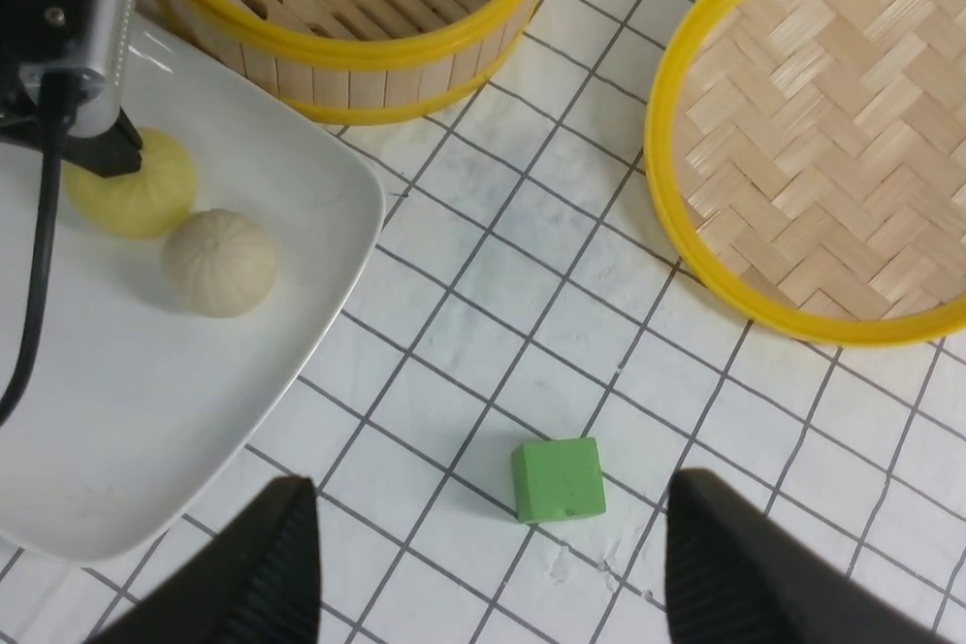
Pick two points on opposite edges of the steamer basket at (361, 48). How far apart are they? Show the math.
True span ≈ 17.7 cm
Edge pixels: (183, 34), (519, 34)
Span in pixels = 519 − 183 = 336 px
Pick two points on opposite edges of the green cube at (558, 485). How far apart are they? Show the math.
True span ≈ 3.5 cm
Edge pixels: (554, 441), (562, 520)
Span in pixels = √((562 − 554)² + (520 − 441)²) = 79 px
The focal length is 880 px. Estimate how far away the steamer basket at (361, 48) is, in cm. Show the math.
Depth = focal length × true span / span in pixels = 880 × 17.7 / 336 = 46.4 cm
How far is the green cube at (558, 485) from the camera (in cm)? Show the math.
Depth = focal length × true span / span in pixels = 880 × 3.5 / 79 = 39.0 cm
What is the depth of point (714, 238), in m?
0.474
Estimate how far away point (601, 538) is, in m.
0.422
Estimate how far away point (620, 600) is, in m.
0.412
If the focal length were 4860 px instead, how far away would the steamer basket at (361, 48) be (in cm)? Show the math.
Depth = focal length × true span / span in pixels = 4860 × 17.7 / 336 = 256.0 cm
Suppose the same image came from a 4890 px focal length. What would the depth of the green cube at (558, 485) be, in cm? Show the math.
Depth = focal length × true span / span in pixels = 4890 × 3.5 / 79 = 216.6 cm
